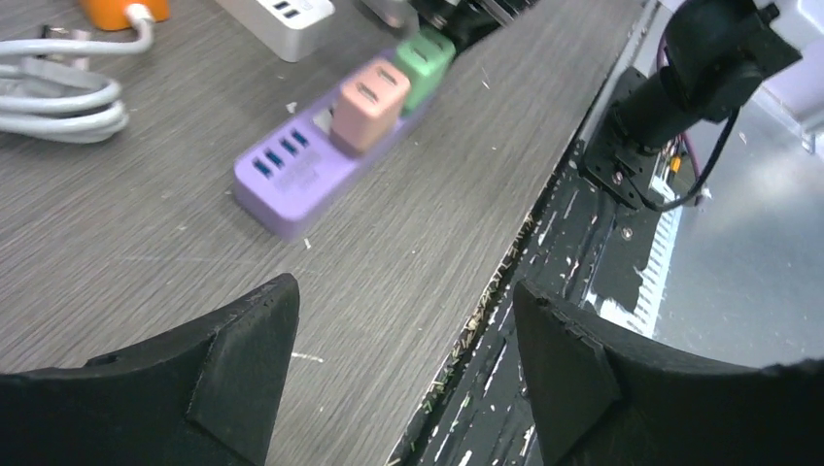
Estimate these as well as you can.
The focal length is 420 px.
Q1. Euclidean distance to the gripper's fingertips: which is smaller, that of the white adapter seen at (287, 23) or that of the green plug seen at (425, 52)? Name the object.
a) the white adapter
b) the green plug
A1. b

Q2. Moving the purple socket strip seen at (295, 172) toward the green plug seen at (425, 52): is that a move to the left or to the right in this view?
a) left
b) right
A2. b

Q3. In the image, to move the green plug seen at (425, 52) to the purple socket strip seen at (295, 172), is the direction down or up?
a) up
b) down
A3. b

